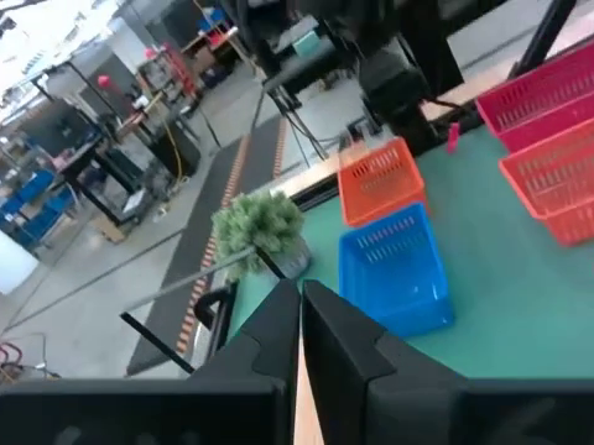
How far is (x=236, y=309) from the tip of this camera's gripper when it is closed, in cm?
55.7

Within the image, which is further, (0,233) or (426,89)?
(0,233)

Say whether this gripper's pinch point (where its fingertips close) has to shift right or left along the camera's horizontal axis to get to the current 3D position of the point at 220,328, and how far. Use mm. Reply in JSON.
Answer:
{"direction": "left", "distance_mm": 120}

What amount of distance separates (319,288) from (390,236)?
17.47 inches

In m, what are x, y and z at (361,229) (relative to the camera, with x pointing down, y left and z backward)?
(0.009, -0.082, -0.523)

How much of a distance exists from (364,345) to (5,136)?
489.7 centimetres

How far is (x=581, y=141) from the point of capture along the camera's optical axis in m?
0.449

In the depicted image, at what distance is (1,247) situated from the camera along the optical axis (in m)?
4.098

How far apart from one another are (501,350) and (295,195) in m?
0.491

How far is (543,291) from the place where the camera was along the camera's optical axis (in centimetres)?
39.2

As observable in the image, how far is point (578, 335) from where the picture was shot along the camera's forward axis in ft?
1.142

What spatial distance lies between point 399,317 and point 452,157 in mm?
310

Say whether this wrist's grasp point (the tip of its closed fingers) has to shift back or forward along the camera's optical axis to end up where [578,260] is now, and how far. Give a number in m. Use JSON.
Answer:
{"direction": "forward", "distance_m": 0.285}

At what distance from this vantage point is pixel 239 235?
55.8 cm

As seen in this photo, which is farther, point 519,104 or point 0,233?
point 0,233

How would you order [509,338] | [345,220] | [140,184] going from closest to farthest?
[509,338] < [345,220] < [140,184]

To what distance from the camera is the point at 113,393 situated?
0.109 feet

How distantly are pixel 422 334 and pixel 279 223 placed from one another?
23.8 centimetres

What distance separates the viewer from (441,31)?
94.2 cm

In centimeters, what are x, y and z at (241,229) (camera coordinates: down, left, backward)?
(1.0, 7.8, -55.7)

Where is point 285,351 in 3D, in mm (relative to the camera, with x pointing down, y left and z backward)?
(21, 2, -65)

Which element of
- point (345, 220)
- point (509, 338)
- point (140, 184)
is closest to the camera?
point (509, 338)

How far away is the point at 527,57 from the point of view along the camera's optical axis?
0.576 metres

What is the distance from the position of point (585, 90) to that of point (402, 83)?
0.229 meters

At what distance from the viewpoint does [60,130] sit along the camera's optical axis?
342.3 cm

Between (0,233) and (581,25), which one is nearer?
(581,25)

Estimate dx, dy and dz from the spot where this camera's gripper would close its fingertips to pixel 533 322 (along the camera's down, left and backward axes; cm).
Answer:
(7.0, -21.1, -26.6)
